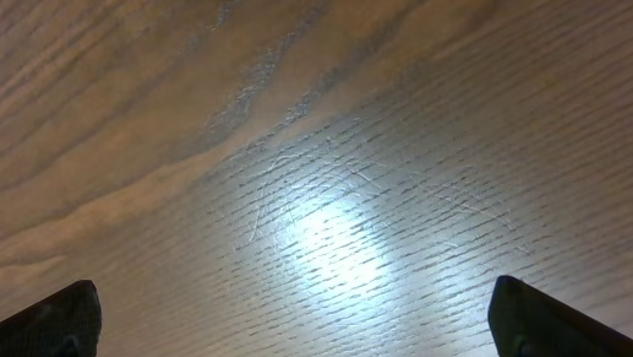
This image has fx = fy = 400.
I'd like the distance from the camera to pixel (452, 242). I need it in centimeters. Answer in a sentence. The range from the camera to pixel (452, 242) is 19.2 cm.
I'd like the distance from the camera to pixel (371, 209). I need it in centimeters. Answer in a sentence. The range from the camera to pixel (371, 209) is 18.8 cm.
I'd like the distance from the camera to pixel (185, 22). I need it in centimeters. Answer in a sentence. The range from the camera to pixel (185, 22) is 15.9 cm.
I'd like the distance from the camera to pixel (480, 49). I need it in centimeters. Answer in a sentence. The range from the camera to pixel (480, 49) is 15.6 cm.
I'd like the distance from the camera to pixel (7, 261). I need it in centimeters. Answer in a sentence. The range from the camera to pixel (7, 261) is 21.9 cm.
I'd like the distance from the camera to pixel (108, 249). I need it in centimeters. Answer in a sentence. The range from the camera to pixel (108, 249) is 21.0 cm.
